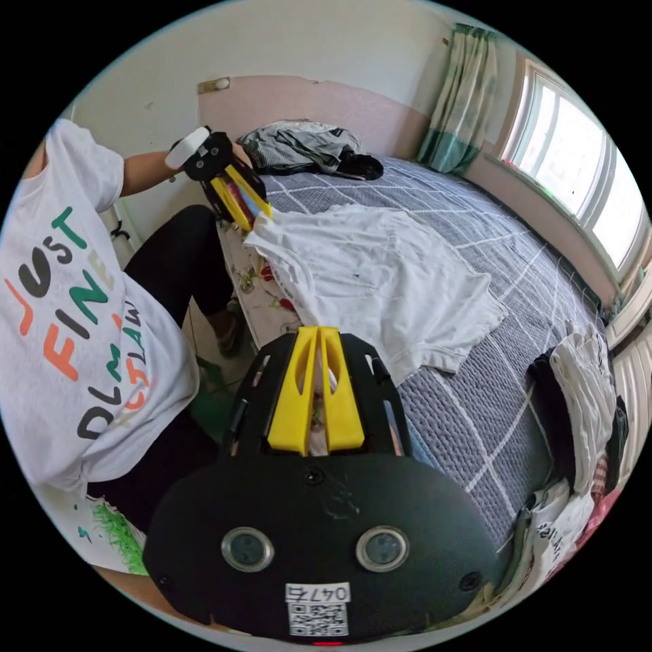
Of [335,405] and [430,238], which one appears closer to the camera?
[335,405]

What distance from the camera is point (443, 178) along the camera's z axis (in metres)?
0.908

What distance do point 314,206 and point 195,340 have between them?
2.135ft

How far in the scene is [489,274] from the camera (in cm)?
35.0

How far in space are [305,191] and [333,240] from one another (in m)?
0.234

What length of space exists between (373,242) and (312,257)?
0.424 feet

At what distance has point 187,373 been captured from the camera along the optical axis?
0.268m

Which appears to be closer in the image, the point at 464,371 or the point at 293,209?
the point at 464,371

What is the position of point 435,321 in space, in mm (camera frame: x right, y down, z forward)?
(154, -12, 247)

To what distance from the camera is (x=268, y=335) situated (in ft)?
0.736

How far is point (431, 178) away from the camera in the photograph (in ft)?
2.664

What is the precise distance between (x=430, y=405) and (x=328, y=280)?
204 millimetres

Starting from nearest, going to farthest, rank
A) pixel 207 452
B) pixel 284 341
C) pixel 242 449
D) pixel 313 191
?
pixel 242 449 → pixel 284 341 → pixel 207 452 → pixel 313 191

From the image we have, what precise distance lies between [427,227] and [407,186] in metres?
0.343

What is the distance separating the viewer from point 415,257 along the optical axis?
0.323 metres

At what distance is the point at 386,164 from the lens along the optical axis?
813 millimetres

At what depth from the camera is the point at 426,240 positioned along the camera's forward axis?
369 mm

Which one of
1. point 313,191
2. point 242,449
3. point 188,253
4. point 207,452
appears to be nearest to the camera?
point 242,449

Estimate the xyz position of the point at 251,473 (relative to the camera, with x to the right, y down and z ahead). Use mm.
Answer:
(-22, 42, 43)

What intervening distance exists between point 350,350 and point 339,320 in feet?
0.430

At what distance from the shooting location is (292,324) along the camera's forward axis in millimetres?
228

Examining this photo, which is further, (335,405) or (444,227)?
(444,227)

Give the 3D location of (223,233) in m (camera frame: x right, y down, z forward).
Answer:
(-0.230, -0.212, 0.349)
